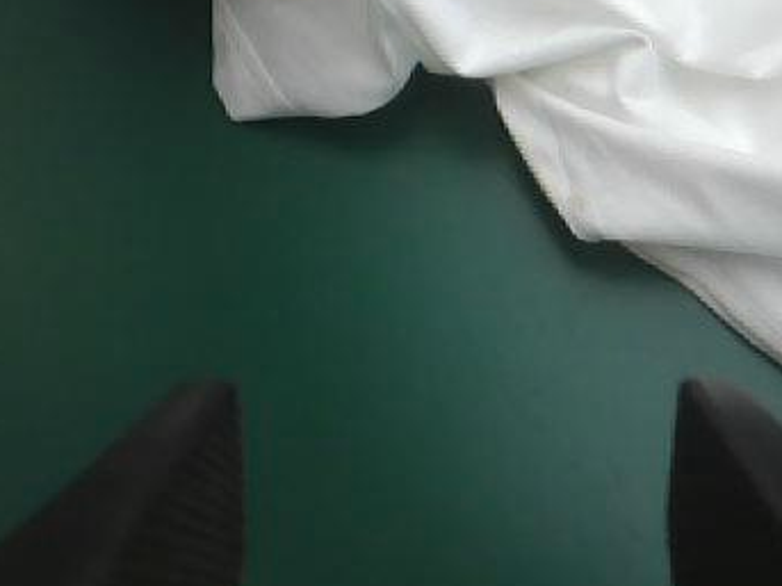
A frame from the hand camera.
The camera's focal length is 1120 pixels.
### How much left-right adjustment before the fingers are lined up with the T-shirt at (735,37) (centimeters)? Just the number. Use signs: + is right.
8.6

